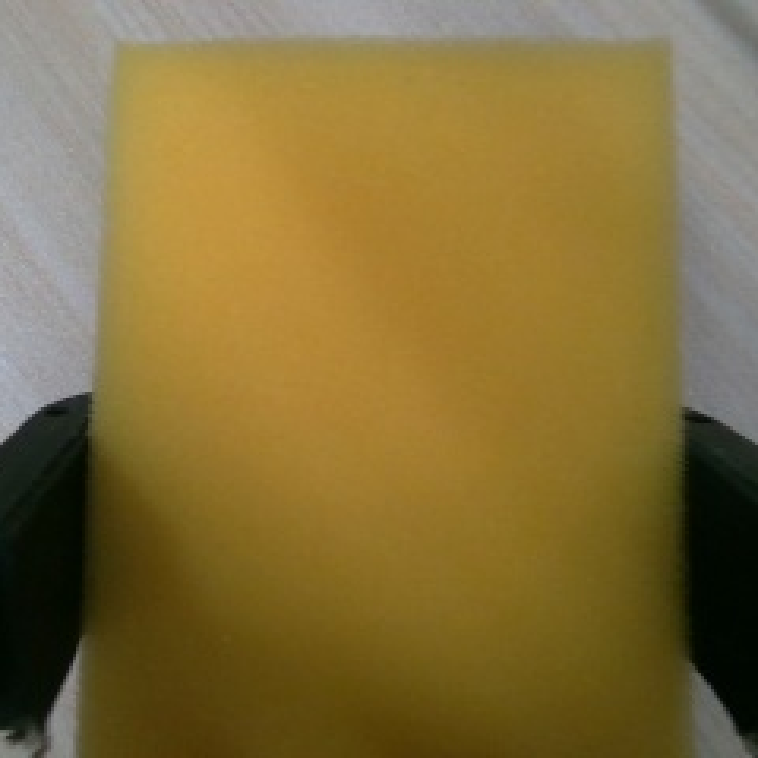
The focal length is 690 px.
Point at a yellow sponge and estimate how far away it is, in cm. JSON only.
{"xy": [386, 589], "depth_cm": 7.7}
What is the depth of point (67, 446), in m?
0.080
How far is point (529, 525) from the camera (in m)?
0.077
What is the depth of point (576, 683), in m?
0.076
